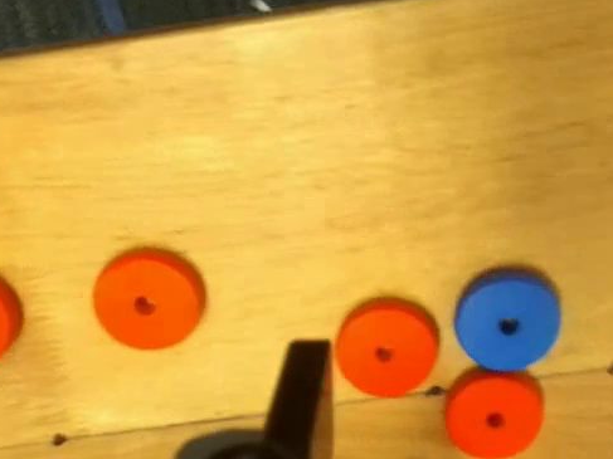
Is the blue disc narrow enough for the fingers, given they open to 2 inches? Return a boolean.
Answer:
true
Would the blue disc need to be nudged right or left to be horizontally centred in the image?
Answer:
left
